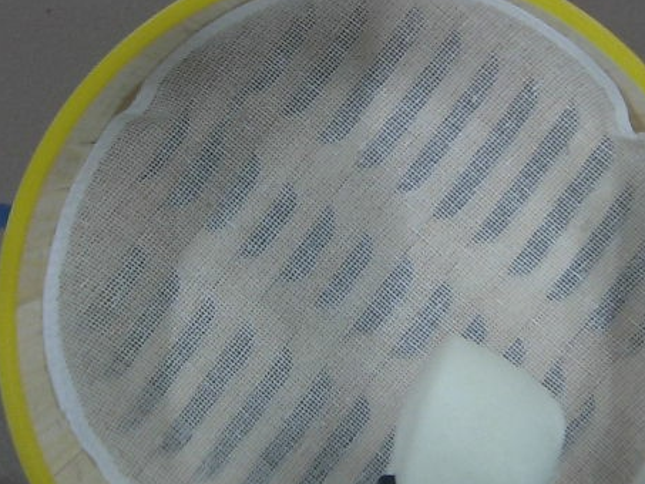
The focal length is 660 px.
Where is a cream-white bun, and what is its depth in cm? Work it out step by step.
Pixel: (479, 426)
Edge pixels: (401, 410), (559, 458)
Size in pixels = √((559 - 401)² + (458 - 410)²) = 165 px
Actual size ≈ 4.1 cm
Distance from the camera = focal length × actual size / size in pixels = 660 × 4.1 / 165 = 16.4 cm
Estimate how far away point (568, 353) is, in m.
0.23
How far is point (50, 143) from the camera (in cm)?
19.4
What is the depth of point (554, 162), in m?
0.23
